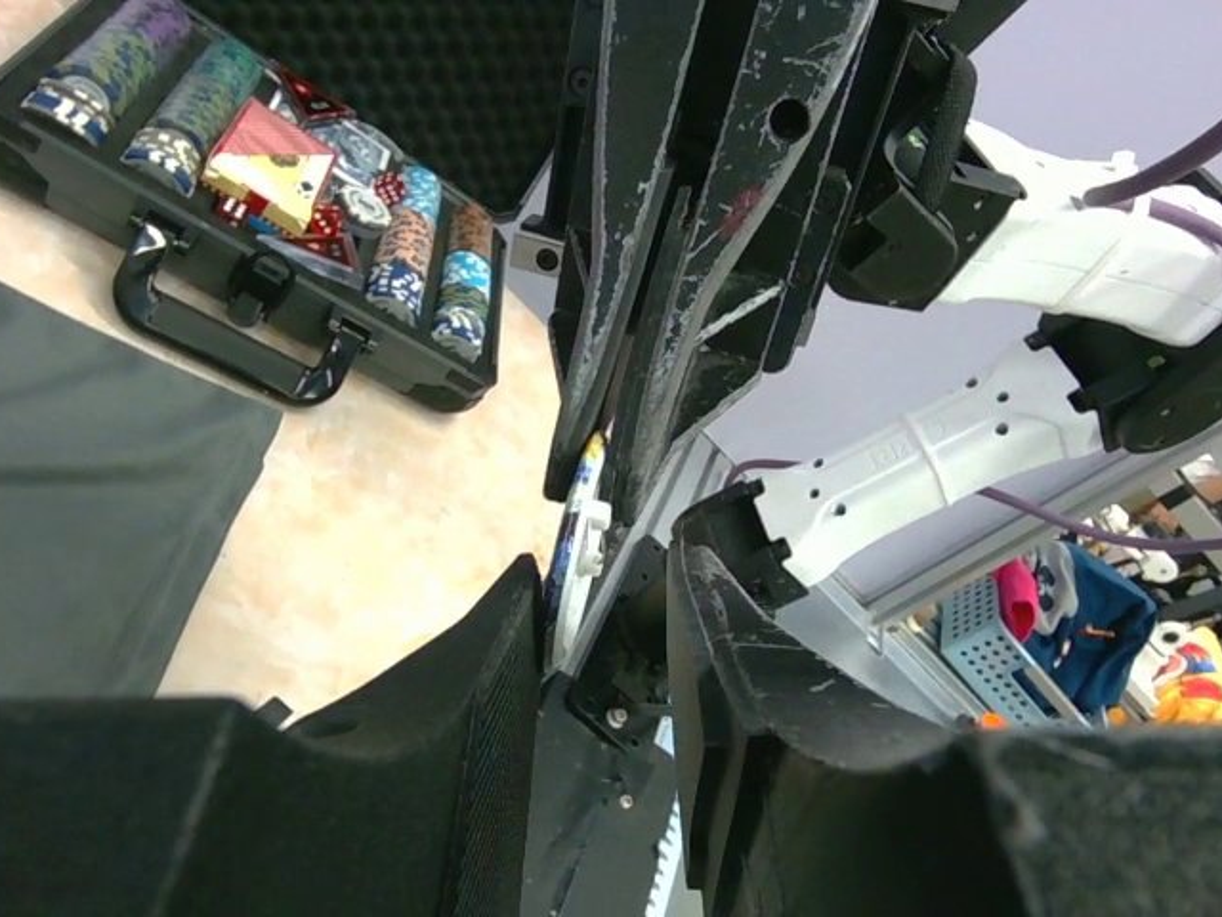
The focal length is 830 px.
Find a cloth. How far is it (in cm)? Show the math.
Position in the image: (1098, 612)
Opposite edges: (1045, 668), (1114, 569)
Size in the image = sqrt((1114 - 1045)^2 + (668 - 569)^2) = 121 px
Actual size ≈ 14.2 cm
Distance = focal length * actual size / size in the image = 830 * 14.2 / 121 = 97.4 cm
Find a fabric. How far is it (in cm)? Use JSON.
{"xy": [25, 467], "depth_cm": 38.4}
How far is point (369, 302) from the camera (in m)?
0.55
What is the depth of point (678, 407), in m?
0.18
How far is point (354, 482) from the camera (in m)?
0.52
